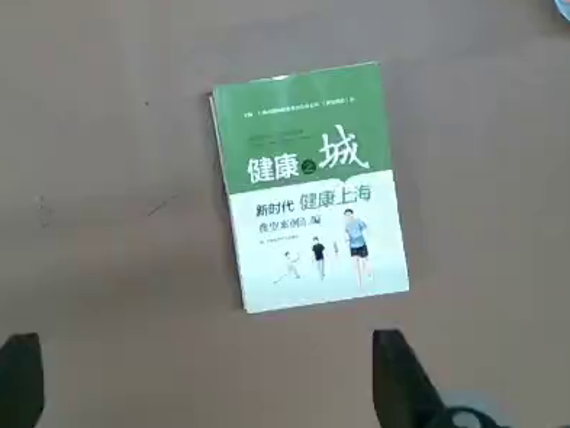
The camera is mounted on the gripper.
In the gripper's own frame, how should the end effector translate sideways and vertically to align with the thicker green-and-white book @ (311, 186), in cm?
right: 7.8 cm, down: 4.6 cm
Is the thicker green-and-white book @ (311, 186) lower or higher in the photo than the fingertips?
higher
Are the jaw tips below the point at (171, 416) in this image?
no
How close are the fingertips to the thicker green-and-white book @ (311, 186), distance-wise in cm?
~43.6 cm
